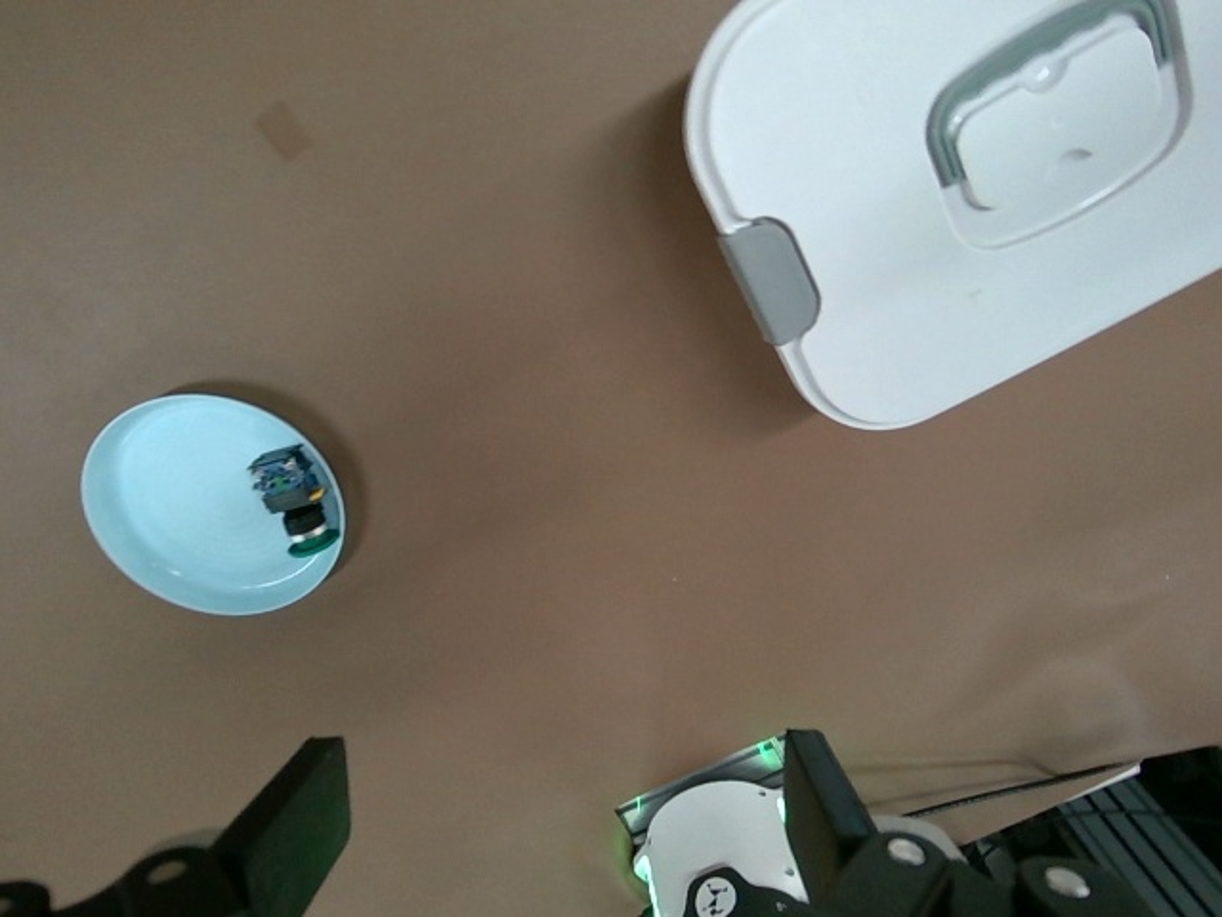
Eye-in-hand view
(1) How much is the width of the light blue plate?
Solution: Around 7.2 in, I'd say.
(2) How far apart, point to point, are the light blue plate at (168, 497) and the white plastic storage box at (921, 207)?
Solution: My estimate is 21.7 in.
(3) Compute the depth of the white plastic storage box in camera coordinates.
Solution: It's about 14.5 in away.
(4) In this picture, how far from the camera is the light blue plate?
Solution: Roughly 22.0 in from the viewpoint.
